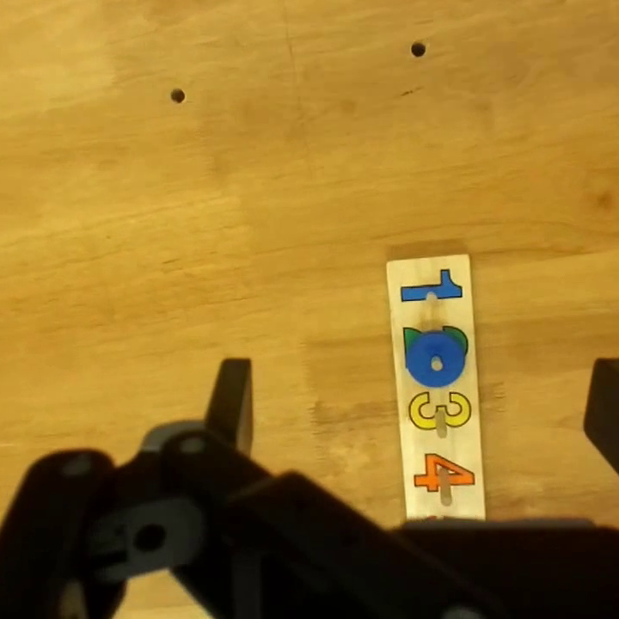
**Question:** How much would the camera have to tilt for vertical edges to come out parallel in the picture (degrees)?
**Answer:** 76°.

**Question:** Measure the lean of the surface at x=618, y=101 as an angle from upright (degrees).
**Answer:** 90°.

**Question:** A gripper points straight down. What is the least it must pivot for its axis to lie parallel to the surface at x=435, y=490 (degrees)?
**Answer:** 87°.

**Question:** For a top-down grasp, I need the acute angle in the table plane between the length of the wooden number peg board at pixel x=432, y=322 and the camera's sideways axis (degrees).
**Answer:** 84°.

